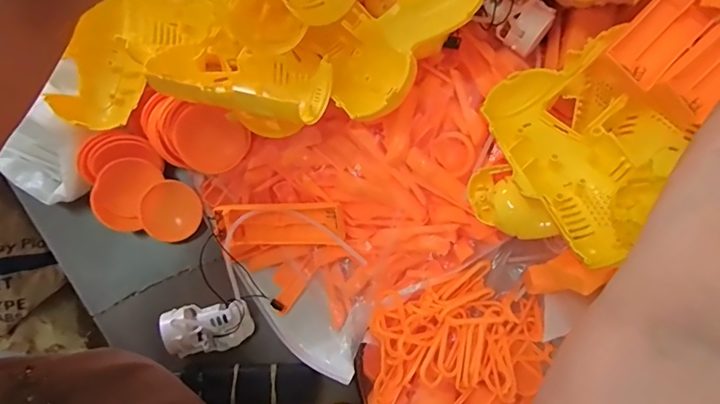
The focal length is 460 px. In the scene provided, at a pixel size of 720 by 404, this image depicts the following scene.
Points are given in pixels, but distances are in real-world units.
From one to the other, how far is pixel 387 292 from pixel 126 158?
0.25 metres

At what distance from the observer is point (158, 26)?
38.9 cm

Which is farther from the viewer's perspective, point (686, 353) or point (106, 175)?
point (106, 175)

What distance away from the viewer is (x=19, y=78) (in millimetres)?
221

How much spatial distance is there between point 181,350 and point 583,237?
0.32 metres

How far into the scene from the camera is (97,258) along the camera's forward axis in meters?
0.44

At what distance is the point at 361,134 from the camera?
35.4 cm

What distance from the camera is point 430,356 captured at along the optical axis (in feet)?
1.19

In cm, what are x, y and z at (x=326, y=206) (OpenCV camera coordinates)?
(-2.7, 0.4, 36.4)

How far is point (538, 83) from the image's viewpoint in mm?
316

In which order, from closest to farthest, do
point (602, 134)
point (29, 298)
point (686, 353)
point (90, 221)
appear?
point (686, 353) < point (602, 134) < point (90, 221) < point (29, 298)

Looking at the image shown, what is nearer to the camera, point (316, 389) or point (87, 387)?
point (87, 387)

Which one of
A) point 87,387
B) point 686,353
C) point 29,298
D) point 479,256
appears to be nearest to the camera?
point 686,353

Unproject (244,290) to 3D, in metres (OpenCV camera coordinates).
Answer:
(-0.102, 0.078, 0.406)

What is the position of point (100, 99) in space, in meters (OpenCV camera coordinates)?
(-0.227, -0.089, 0.402)

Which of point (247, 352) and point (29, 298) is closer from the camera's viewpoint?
point (247, 352)

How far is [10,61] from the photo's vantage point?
0.21 meters

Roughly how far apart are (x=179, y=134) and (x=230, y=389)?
21.5 centimetres

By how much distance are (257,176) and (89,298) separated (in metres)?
0.21

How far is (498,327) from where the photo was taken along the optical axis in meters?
0.37

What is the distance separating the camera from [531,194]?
0.912 ft

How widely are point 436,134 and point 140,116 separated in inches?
9.78

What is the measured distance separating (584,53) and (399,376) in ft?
0.89
